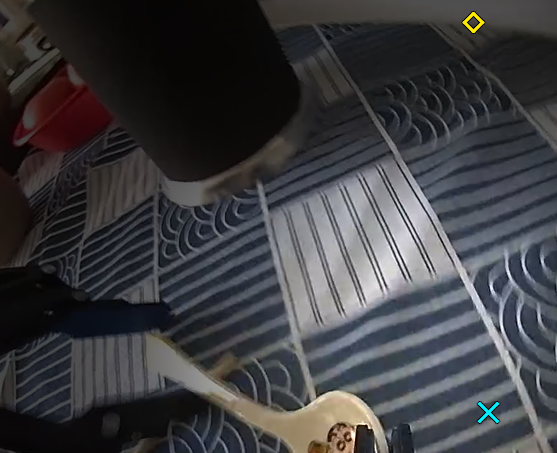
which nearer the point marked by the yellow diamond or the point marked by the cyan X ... The point marked by the cyan X
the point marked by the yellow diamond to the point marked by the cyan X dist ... 27.2 cm
